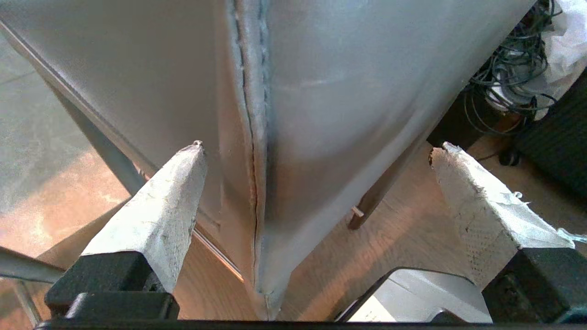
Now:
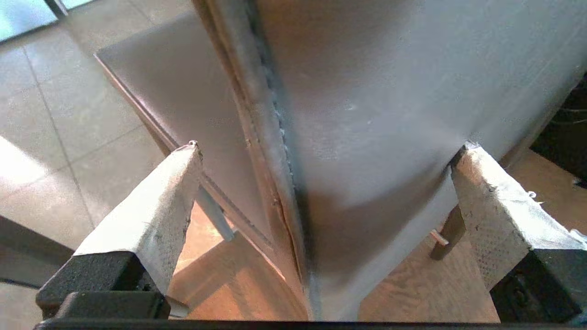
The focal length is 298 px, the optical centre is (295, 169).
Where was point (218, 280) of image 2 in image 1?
hidden
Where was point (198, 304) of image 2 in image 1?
hidden
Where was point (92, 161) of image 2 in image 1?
out of view
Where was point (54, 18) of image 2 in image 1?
out of view
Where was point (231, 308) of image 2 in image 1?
hidden
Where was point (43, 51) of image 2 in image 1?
out of view
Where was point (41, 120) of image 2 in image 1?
out of view
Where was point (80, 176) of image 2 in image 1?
out of view
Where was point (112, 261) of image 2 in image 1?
on the gripper
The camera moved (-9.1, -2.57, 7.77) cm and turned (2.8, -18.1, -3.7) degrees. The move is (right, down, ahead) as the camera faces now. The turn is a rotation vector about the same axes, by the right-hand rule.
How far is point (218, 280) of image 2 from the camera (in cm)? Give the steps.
In image 1: hidden, so can't triangulate
Estimated depth ~ 73.3 cm
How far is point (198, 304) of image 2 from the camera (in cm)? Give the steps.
In image 1: hidden, so can't triangulate
Estimated depth ~ 70.4 cm
